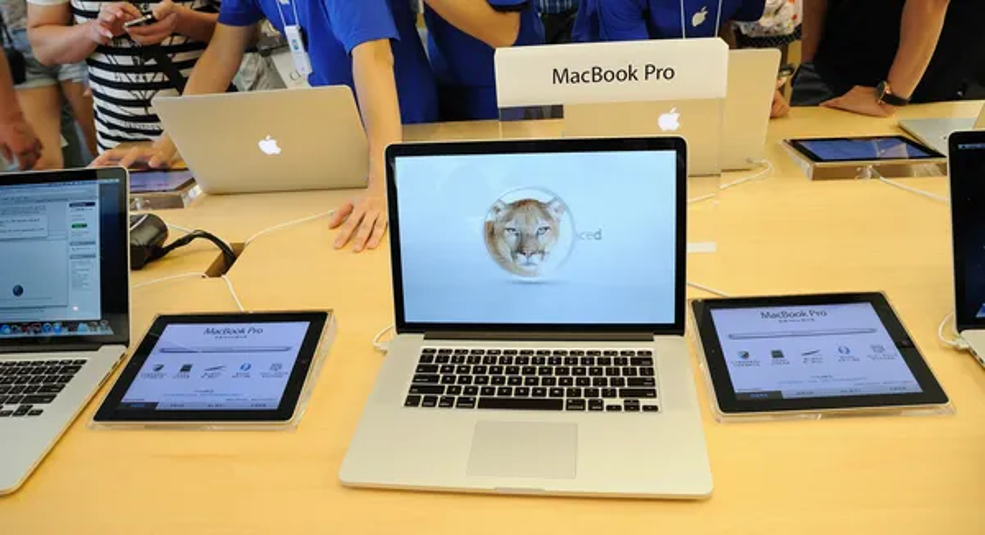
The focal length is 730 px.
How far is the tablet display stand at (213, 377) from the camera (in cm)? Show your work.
Edges: (92, 425), (332, 313)
Real size: about 33.9 cm
Size in the image = sqrt((332 - 92)^2 + (425 - 313)^2) = 265 px
Depth = focal length * real size / size in the image = 730 * 33.9 / 265 = 93.4 cm
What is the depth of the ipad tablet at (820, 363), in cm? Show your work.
Edges: (691, 302), (949, 403)
Real size: about 35.3 cm
Size in the image = sqrt((949 - 691)^2 + (403 - 302)^2) = 277 px
Depth = focal length * real size / size in the image = 730 * 35.3 / 277 = 93.0 cm
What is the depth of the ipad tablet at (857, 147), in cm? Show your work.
Edges: (787, 141), (944, 158)
Real size: about 33.1 cm
Size in the image = sqrt((944 - 787)^2 + (158 - 141)^2) = 158 px
Depth = focal length * real size / size in the image = 730 * 33.1 / 158 = 152.9 cm
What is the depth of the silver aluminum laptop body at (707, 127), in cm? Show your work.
Edges: (565, 112), (770, 112)
Real size: about 36.1 cm
Size in the image = 770 - 565 = 205 px
Depth = focal length * real size / size in the image = 730 * 36.1 / 205 = 128.6 cm
